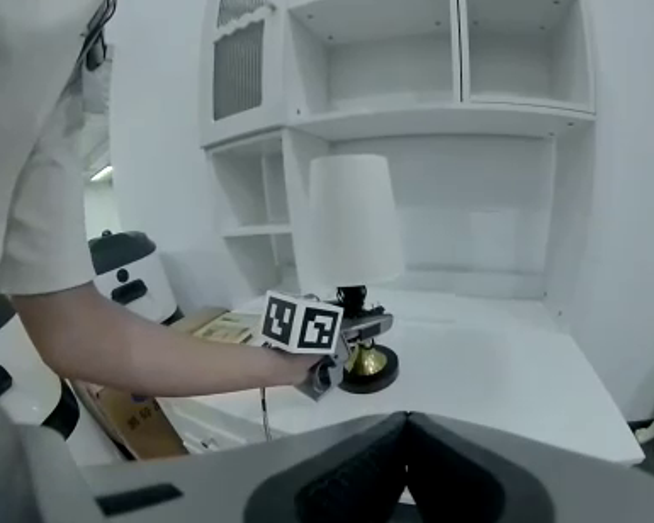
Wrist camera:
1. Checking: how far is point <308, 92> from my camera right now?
around 68.5cm
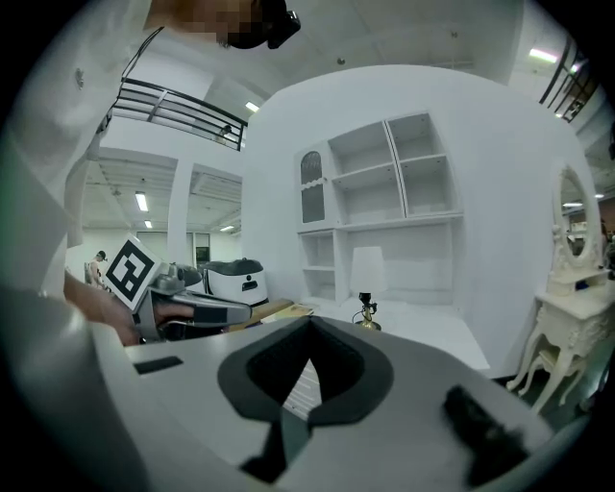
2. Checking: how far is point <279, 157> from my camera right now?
around 154.1cm
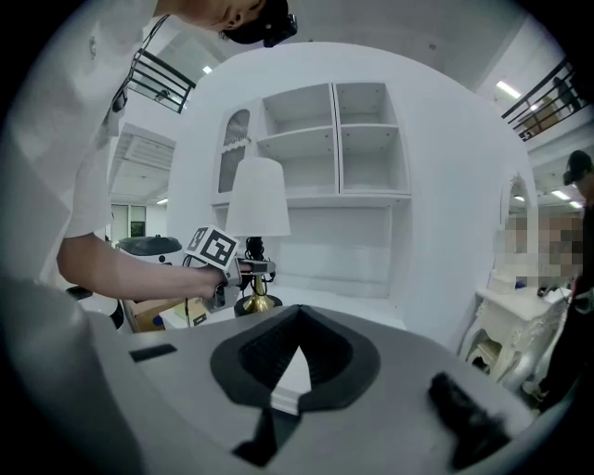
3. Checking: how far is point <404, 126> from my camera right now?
around 42.3cm
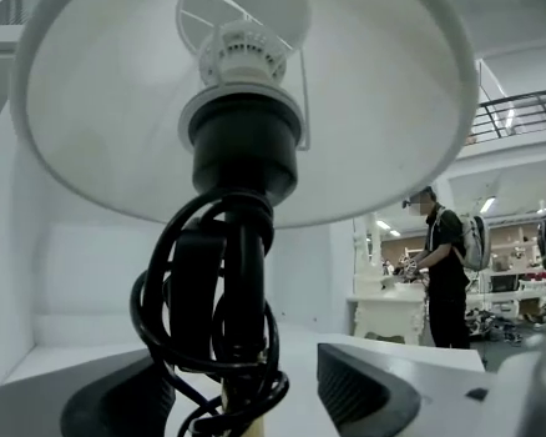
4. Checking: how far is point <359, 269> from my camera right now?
around 135.2cm
